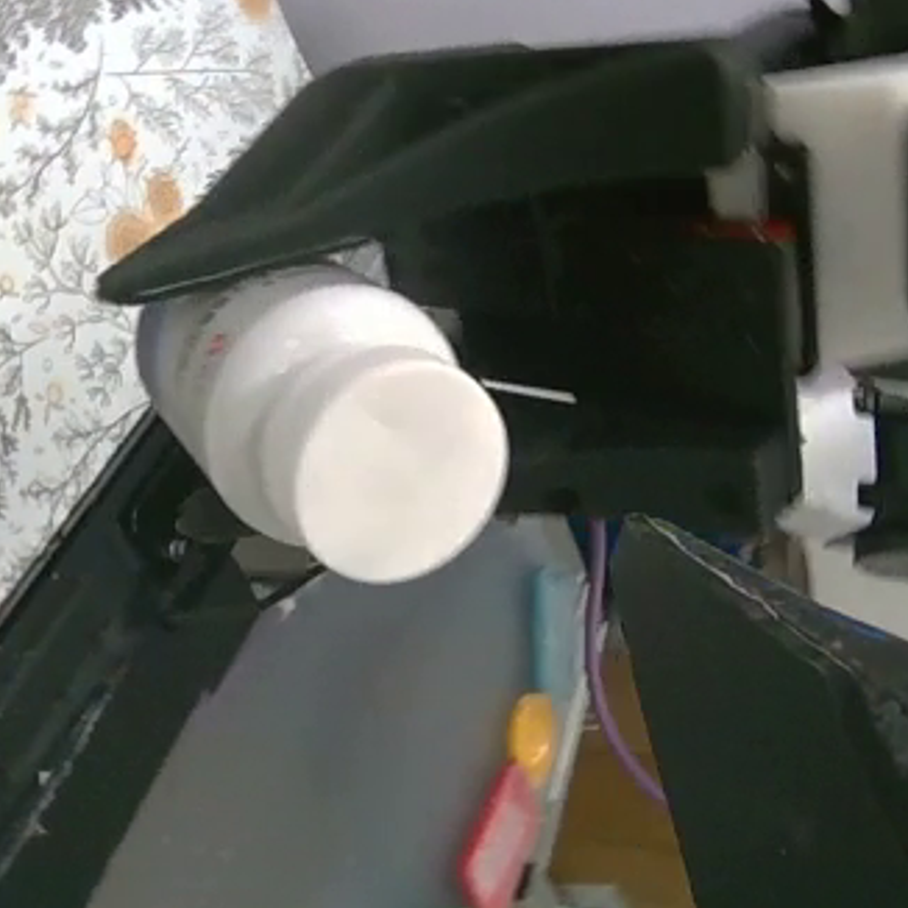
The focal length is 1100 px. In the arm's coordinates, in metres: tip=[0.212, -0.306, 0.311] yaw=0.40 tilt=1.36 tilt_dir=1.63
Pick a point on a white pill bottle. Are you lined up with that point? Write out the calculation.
White pill bottle: pixel (307, 382)
Going straight down, the gripper lands: left of the picture
Offset right in the picture ≈ 0.015 m
Offset up in the picture ≈ 0.028 m
Picture right, in the arm's axes = (cos(yaw), sin(yaw)) = (cos(0.40), sin(0.40)) = (0.921, 0.389)
Picture up, in the arm's axes = (-sin(yaw), cos(yaw)) = (-0.389, 0.921)
Move = offset right × picture right + offset up × picture up = 0.015 × (0.921, 0.389) + 0.028 × (-0.389, 0.921) = (0.003, 0.032) m
Target = tip + move = (0.212, -0.306) + (0.003, 0.032) = (0.215, -0.274) m
Length of the move = √(0.003² + 0.032²) = 0.032 m
Lined up (within 0.02 m)? 0.032 ≥ 0.02, so no
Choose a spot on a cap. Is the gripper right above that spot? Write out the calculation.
Cap: pixel (380, 438)
Going straight down, the gripper lands: left of the picture
Offset right in the picture ≈ 0.023 m
Offset up in the picture ≈ 0.019 m
Picture right, in the arm's axes = (cos(yaw), sin(yaw)) = (cos(0.40), sin(0.40)) = (0.921, 0.389)
Picture up, in the arm's axes = (-sin(yaw), cos(yaw)) = (-0.389, 0.921)
Move = offset right × picture right + offset up × picture up = 0.023 × (0.921, 0.389) + 0.019 × (-0.389, 0.921) = (0.014, 0.026) m
Target = tip + move = (0.212, -0.306) + (0.014, 0.026) = (0.226, -0.280) m
Length of the move = √(0.014² + 0.026²) = 0.030 m
Lined up (within 0.02 m)? 0.030 ≥ 0.02, so no
